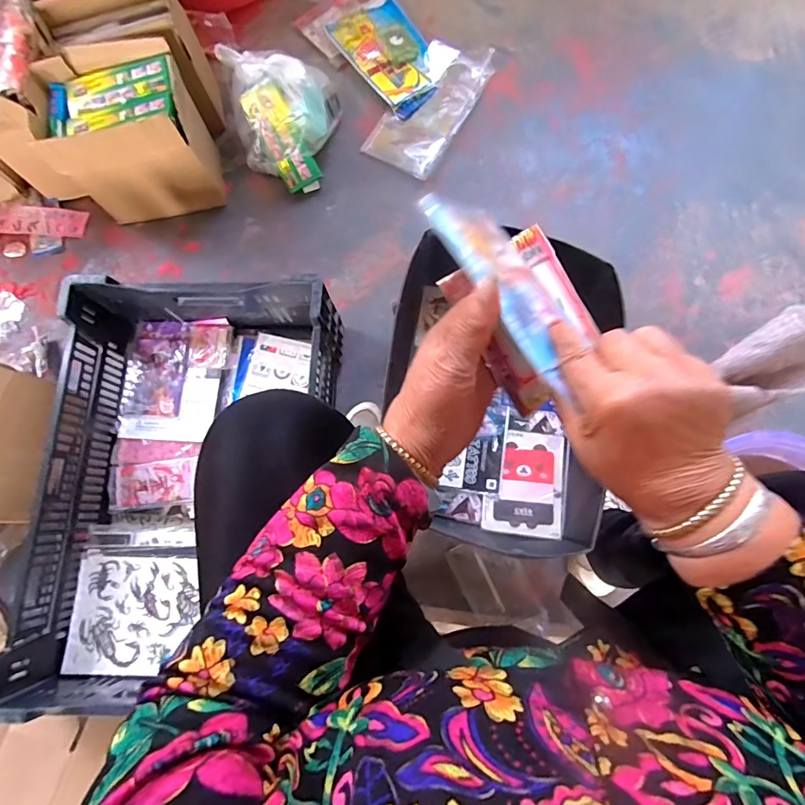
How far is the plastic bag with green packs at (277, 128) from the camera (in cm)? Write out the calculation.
Edge pixels: (266, 51), (307, 191)
Physical span ≈ 27.7 cm
Span in the image = √((307 - 266)² + (191 - 51)²) = 146 px
Focal length ≈ 460 px
Depth = focal length · physical span / span in the image = 460 · 27.7 / 146 = 87.3 cm
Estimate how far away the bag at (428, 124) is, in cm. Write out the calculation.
Edge pixels: (489, 48), (405, 173)
Physical span ≈ 30.8 cm
Span in the image = √((489 - 405)² + (173 - 48)²) = 151 px
Depth = focal length · physical span / span in the image = 460 · 30.8 / 151 = 93.8 cm
